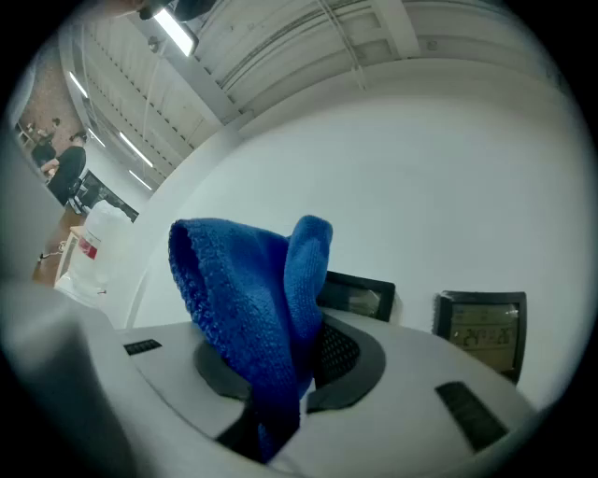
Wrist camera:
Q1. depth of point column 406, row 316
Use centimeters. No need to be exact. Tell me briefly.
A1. The distance from the camera to point column 406, row 316 is 7 centimeters.

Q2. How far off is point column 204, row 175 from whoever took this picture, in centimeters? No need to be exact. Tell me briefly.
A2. The camera sees point column 204, row 175 at a depth of 136 centimeters.

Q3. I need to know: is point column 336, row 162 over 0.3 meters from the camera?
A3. nope

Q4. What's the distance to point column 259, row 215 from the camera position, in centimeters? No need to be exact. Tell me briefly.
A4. Point column 259, row 215 appears at a camera distance of 24 centimeters.

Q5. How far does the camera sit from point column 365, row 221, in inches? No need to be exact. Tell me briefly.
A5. Measured from the camera, point column 365, row 221 is 5 inches away.

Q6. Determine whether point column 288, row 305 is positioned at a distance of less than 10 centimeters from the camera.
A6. yep

